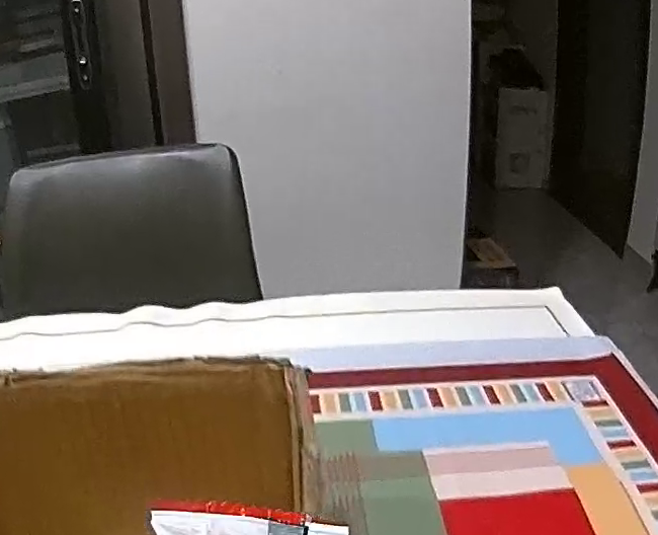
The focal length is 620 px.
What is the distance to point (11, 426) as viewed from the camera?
273mm

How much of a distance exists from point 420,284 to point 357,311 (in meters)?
0.89

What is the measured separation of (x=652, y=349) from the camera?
1.94 m

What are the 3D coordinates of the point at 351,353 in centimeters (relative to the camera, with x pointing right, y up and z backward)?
(2.1, -7.7, -56.0)

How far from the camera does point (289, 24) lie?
123.4 centimetres

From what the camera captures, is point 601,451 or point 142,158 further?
point 142,158

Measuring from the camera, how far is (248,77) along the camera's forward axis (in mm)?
1271

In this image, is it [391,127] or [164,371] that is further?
[391,127]

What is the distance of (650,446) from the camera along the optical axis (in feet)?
1.42

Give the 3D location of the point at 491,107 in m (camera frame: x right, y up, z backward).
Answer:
(0.907, 0.915, -3.354)

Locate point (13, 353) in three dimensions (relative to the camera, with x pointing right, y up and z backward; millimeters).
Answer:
(-319, -77, -573)

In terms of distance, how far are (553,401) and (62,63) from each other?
4.279 ft

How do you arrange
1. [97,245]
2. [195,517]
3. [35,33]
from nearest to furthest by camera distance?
[195,517], [97,245], [35,33]

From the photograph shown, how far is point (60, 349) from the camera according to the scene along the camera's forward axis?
1.891ft

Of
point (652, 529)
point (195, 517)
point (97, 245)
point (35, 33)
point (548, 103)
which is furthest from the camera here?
point (548, 103)

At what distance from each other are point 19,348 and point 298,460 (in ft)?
1.41

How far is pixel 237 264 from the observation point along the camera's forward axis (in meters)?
0.88

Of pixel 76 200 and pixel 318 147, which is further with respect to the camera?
pixel 318 147

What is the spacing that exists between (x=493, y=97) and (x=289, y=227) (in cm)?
233.2

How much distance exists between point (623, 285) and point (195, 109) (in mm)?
1906

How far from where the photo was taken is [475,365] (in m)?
0.54

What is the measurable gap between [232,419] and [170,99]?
1134 millimetres

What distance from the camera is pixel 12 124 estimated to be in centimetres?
136.9
